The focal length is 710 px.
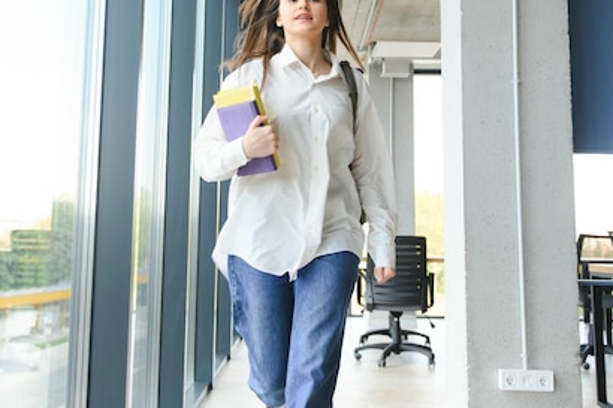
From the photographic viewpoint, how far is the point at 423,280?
5546 millimetres

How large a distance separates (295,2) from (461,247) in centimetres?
159

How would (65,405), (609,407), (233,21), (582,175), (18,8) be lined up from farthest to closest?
(582,175)
(233,21)
(609,407)
(65,405)
(18,8)

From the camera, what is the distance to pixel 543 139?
310 cm

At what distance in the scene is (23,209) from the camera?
155 centimetres

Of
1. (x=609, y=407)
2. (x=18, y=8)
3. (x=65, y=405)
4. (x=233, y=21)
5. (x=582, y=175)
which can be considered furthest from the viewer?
(x=582, y=175)

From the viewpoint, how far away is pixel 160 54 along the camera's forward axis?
3.04 metres

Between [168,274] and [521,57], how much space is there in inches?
72.5

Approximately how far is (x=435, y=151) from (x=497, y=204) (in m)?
6.21

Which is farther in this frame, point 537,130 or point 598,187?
point 598,187

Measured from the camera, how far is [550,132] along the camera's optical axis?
10.2 feet

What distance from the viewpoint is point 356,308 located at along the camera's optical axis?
9.55 metres

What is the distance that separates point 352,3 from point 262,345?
544 cm

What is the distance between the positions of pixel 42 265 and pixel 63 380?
1.18 feet

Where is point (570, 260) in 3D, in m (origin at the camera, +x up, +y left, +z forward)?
(-0.25, -1.16, 3.04)

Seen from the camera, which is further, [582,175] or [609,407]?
[582,175]

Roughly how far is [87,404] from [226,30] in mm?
3557

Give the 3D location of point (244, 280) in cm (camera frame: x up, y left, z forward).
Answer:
(-20, 16, 187)

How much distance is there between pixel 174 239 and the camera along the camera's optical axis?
3.11 metres

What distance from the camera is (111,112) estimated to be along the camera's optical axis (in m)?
2.03

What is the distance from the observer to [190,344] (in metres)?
4.01

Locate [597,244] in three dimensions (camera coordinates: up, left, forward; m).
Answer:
(-0.41, -2.91, 6.89)
